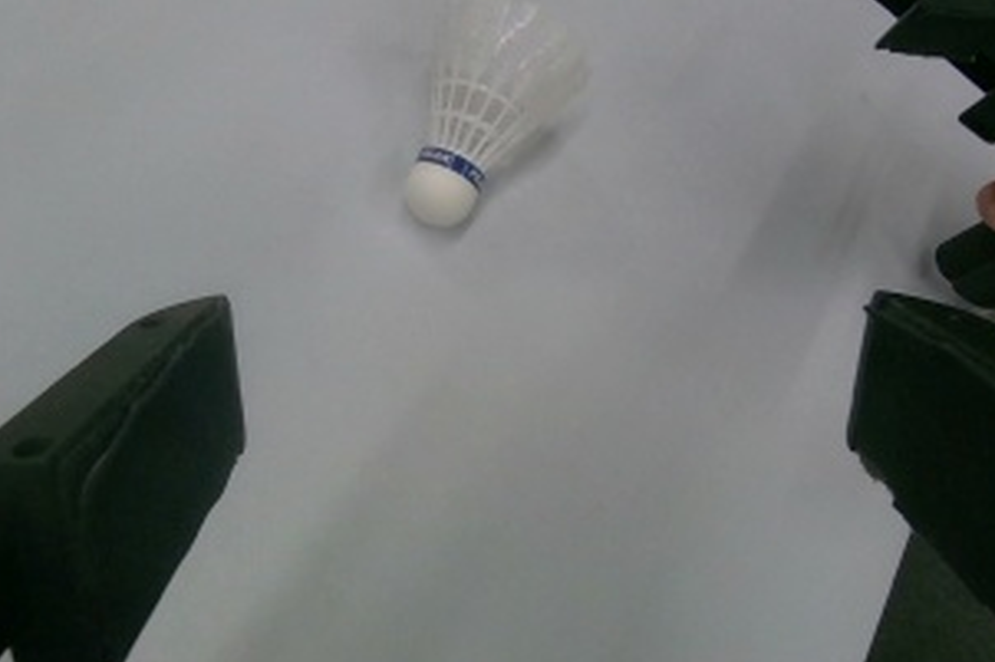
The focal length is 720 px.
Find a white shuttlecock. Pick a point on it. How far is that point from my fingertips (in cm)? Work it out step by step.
Where the fingertips would meet: pixel (536, 330), depth: about 11.4 cm
White shuttlecock: pixel (512, 60), depth: about 25.0 cm
Forward = object depth - fingertip depth = 25.0 - 11.4 = 13.6 cm
Right of the fingertips: about 0.3 cm
Down from the fingertips: about -8.5 cm
Straight-line distance = sqrt(forward^2 + right^2 + down^2) = sqrt(13.6^2 + 0.3^2 + (-8.5)^2) = 16.0 cm
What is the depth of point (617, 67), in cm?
33.4
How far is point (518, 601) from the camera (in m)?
0.22
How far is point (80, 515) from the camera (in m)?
0.06
